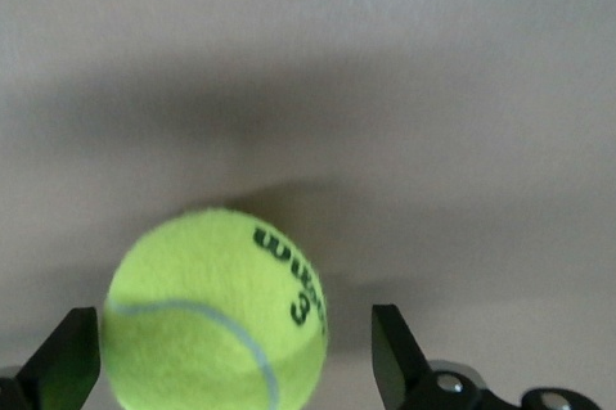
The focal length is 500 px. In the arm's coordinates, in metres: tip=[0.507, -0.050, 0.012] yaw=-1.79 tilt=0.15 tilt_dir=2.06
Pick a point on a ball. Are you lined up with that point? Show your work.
Ball: at (216, 325)
Where the gripper would land: (235, 318)
Offset right in the image ≈ 0.002 m
Offset up in the image ≈ 0.022 m
Image right, in the arm's axes = (cos(yaw), sin(yaw)) = (cos(-1.79), sin(-1.79)) = (-0.217, -0.976)
Image up, in the arm's axes = (-sin(yaw), cos(yaw)) = (0.976, -0.217)
Move = offset right · image right + offset up · image up = 0.002 · (-0.217, -0.976) + 0.022 · (0.976, -0.217) = (0.021, -0.007) m
Goal = tip + move = (0.507, -0.050) + (0.021, -0.007) = (0.528, -0.057) m
Distance to move = √(0.021² + (-0.007)²) = 0.022 m
Lined up (within 0.02 m)? 0.022 ≥ 0.02, so no
